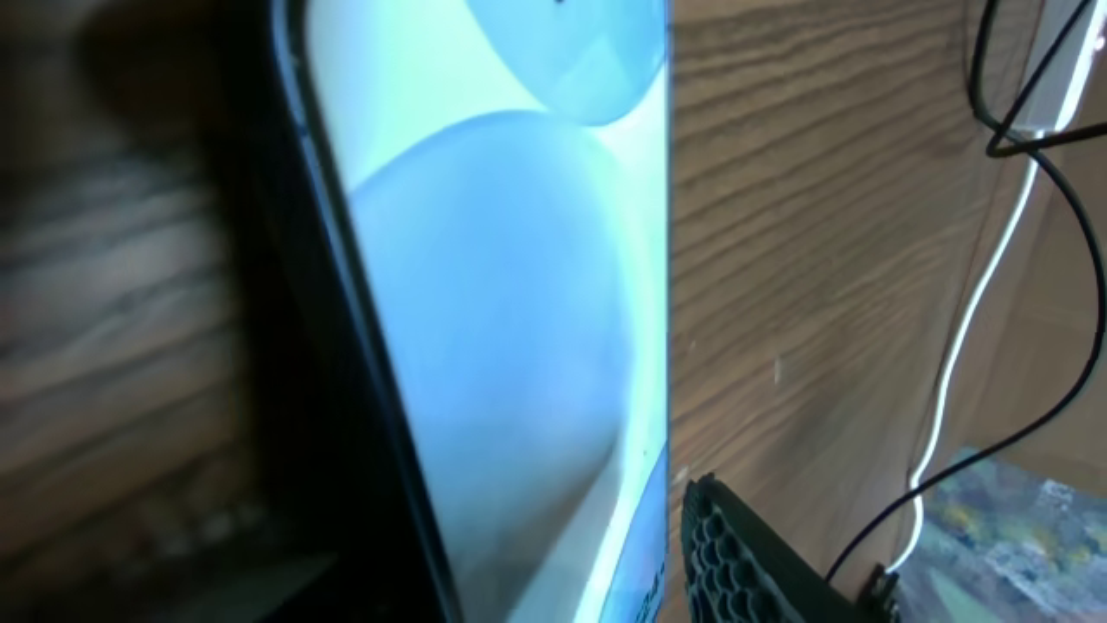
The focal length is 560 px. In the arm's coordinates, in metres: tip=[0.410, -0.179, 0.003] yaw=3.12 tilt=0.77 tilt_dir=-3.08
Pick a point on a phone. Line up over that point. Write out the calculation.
Phone: pixel (502, 296)
Spot straight below the gripper: (549, 511)
Error right in the picture ≈ -0.011 m
Error up in the picture ≈ 0.043 m
Picture right, in the arm's axes = (cos(yaw), sin(yaw)) = (cos(3.12), sin(3.12)) = (-1.000, 0.022)
Picture up, in the arm's axes = (-sin(yaw), cos(yaw)) = (-0.022, -1.000)
Move = error right × picture right + error up × picture up = -0.011 × (-1.000, 0.022) + 0.043 × (-0.022, -1.000) = (0.010, -0.043) m
New position = tip + move = (0.410, -0.179) + (0.010, -0.043) = (0.420, -0.222) m
Length of the move = √(0.010² + (-0.043)²) = 0.044 m
Lined up already (within 0.02 m)? 0.044 ≥ 0.02, so no
